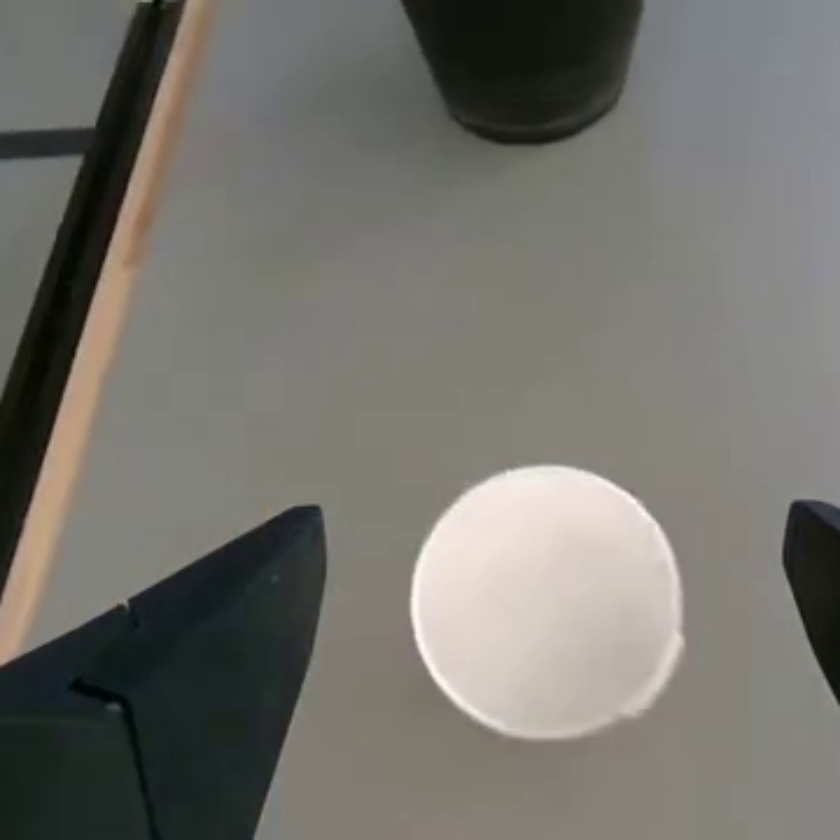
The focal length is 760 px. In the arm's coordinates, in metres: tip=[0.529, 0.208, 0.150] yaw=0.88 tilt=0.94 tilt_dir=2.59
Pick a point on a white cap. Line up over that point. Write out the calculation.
White cap: at (544, 575)
Going straight down, the gripper lands at: (585, 591)
Error right in the picture ≈ -0.006 m
Error up in the picture ≈ 0.003 m
Picture right, in the arm's axes = (cos(yaw), sin(yaw)) = (cos(0.88), sin(0.88)) = (0.637, 0.771)
Picture up, in the arm's axes = (-sin(yaw), cos(yaw)) = (-0.771, 0.637)
Move = error right · picture right + error up · picture up = -0.006 · (0.637, 0.771) + 0.003 · (-0.771, 0.637) = (-0.006, -0.003) m
New position = tip + move = (0.529, 0.208) + (-0.006, -0.003) = (0.523, 0.205) m
Distance to move = √((-0.006)² + (-0.003)²) = 0.007 m
Lined up before the move (within 0.02 m)? 0.007 < 0.02, so yes
